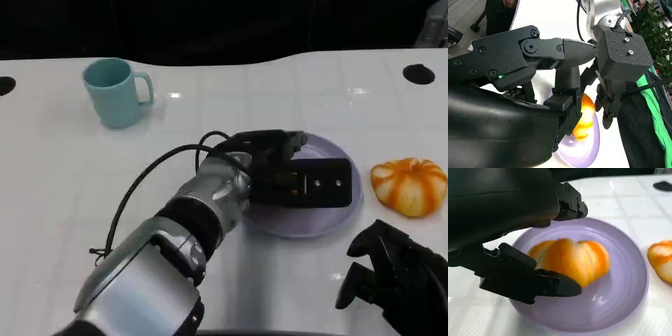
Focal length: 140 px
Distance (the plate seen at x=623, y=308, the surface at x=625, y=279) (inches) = 1.8
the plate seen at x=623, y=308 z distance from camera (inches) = 6.3
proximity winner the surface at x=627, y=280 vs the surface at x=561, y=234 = surface at x=627, y=280
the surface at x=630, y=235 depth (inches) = 10.2
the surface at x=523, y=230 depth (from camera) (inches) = 11.1
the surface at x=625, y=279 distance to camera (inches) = 7.5
